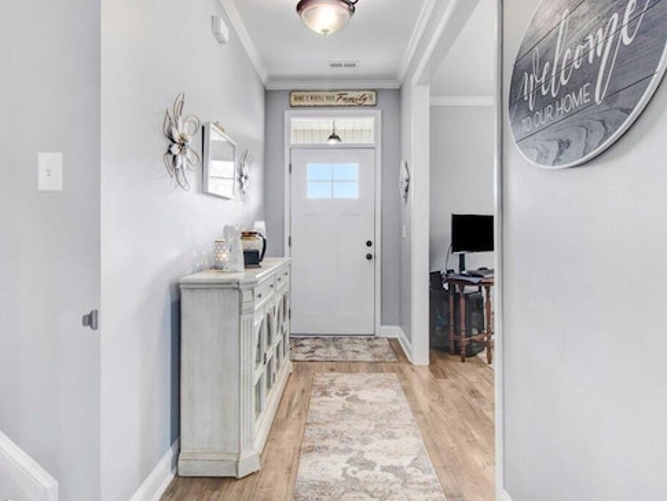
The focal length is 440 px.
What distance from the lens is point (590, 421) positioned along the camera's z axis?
1.15 metres

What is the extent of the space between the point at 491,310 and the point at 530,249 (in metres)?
2.68

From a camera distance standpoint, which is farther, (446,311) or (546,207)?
(446,311)

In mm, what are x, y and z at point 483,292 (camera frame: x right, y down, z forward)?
(1389, 386, 4071)

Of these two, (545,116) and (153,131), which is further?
(153,131)

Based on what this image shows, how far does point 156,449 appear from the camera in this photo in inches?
73.3

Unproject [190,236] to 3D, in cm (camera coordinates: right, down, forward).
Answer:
(-76, -8, 229)

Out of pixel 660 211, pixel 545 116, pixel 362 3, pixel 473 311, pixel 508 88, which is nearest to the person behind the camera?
pixel 660 211

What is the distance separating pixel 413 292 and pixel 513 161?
7.51 ft

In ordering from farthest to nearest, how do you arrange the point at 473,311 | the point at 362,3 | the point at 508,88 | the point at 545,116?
1. the point at 473,311
2. the point at 362,3
3. the point at 508,88
4. the point at 545,116

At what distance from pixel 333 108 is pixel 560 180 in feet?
11.8

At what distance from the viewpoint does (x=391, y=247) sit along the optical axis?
4.64 m

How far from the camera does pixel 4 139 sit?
1.43m

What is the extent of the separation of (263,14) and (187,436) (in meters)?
2.74

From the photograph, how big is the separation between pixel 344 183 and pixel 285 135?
80 centimetres

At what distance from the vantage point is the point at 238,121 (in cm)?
327

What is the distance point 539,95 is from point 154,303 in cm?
164

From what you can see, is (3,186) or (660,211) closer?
(660,211)

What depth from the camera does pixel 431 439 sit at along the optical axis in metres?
2.41

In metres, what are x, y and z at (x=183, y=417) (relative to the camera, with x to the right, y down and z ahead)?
(-0.69, 0.76, 2.01)

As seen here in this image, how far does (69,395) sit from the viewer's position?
144 cm

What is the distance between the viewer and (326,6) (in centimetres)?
246

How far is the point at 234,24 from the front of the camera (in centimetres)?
308
